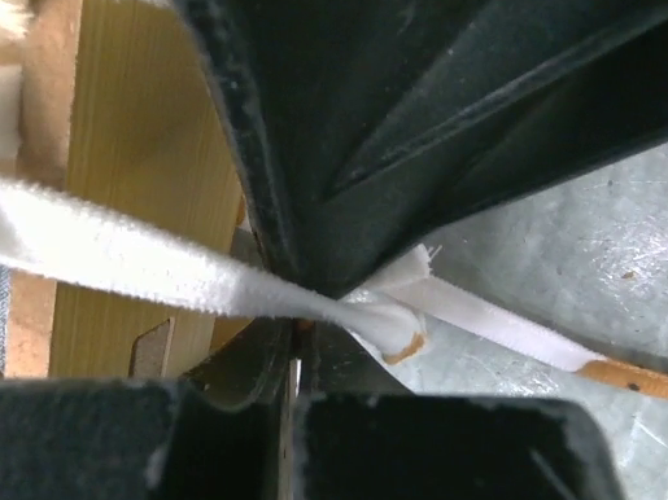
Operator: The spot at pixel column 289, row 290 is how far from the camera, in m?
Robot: 0.084 m
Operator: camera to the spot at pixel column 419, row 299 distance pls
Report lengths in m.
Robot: 0.152 m
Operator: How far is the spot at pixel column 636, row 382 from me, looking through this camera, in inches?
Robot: 5.6 in
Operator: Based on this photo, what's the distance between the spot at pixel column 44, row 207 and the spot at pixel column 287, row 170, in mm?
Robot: 31 mm
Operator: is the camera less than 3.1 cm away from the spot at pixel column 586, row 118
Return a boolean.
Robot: false
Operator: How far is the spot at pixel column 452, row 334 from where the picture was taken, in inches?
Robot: 6.3 in
